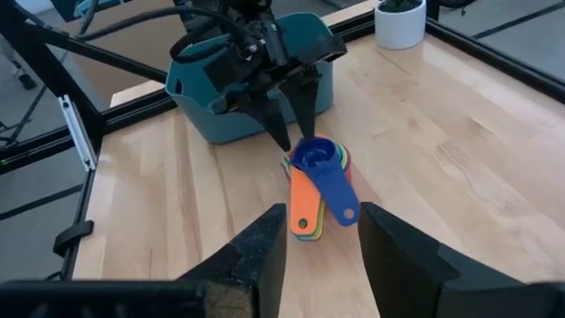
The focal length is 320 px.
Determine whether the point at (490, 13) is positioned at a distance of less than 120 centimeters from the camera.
no

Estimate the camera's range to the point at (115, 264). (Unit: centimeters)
43.0 centimeters

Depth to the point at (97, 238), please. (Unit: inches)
18.6 inches

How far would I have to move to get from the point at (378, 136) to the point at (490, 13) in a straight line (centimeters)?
235.2 centimeters

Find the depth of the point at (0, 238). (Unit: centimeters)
189.1 centimeters

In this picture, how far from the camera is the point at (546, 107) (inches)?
17.0 inches

